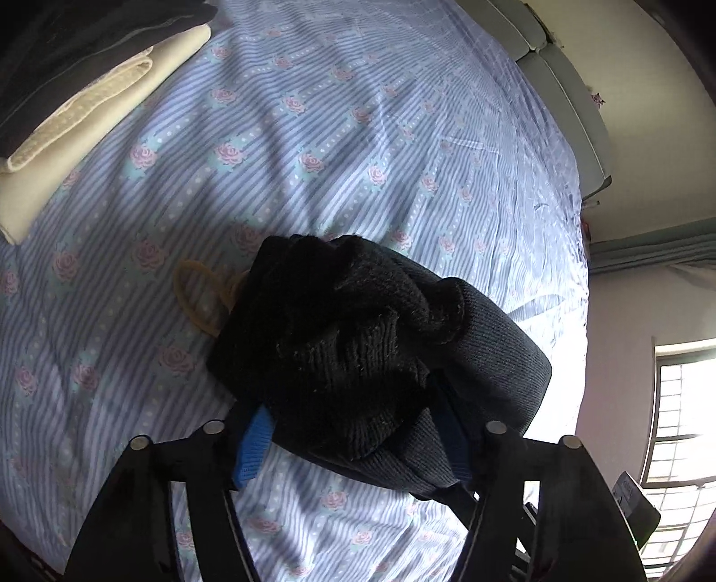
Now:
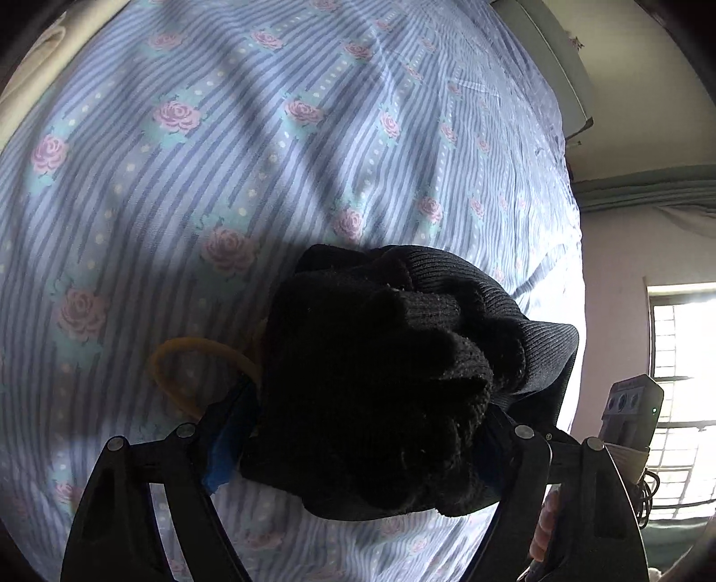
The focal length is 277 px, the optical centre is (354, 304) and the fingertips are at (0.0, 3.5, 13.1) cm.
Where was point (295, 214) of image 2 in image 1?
[292, 227]
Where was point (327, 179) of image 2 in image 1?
[317, 210]
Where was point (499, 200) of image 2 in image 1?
[475, 242]
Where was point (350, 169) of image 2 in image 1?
[335, 205]
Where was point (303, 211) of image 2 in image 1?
[298, 227]
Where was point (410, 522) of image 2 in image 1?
[353, 502]
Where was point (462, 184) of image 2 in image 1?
[434, 225]
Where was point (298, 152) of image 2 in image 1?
[302, 189]
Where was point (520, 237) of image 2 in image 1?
[497, 277]
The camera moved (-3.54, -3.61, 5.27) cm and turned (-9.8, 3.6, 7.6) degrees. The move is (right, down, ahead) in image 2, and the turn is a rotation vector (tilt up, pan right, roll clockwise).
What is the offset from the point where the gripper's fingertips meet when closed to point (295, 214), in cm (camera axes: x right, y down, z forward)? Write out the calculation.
In image 1: (292, 227)
Lens distortion: small
Without the rotation = (292, 227) rotated by (9.8, -3.6, -7.6) degrees = (255, 182)
Disparity in x = 255 - 295 = -40 px
Pixels from centre = 255 - 354 = -99 px
Depth = (focal length * move right - pixels from centre * move ahead) / disparity = (277 * (-3.54) - (-99) * 5.27) / (-40) = (-980.58 - (-521.73)) / (-40) = -458.85 / (-40) = 11.5 cm
Right of the camera: about -2.6 cm
Down from the camera: about -4.0 cm
Offset = (right, down, depth) - fingertips = (-2.6, -4.0, 11.5) - (0.0, 3.5, 13.1) = (-2.6, -7.5, -1.6) cm
Would the fingertips close on that exact spot? no
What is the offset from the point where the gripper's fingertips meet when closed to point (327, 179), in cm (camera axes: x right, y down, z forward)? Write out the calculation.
In image 1: (317, 210)
Lens distortion: small
Without the rotation = (317, 210) rotated by (9.8, -3.6, -7.6) degrees = (279, 160)
Disparity in x = 279 - 327 = -48 px
Pixels from centre = 279 - 354 = -75 px
Depth = (focal length * move right - pixels from centre * move ahead) / disparity = (277 * (-3.54) - (-75) * 5.27) / (-48) = (-980.58 - (-395.25)) / (-48) = -585.33 / (-48) = 12.2 cm
Right of the camera: about -1.3 cm
Down from the camera: about -6.0 cm
Offset = (right, down, depth) - fingertips = (-1.3, -6.0, 12.2) - (0.0, 3.5, 13.1) = (-1.3, -9.5, -0.9) cm
Would the fingertips close on that exact spot? no
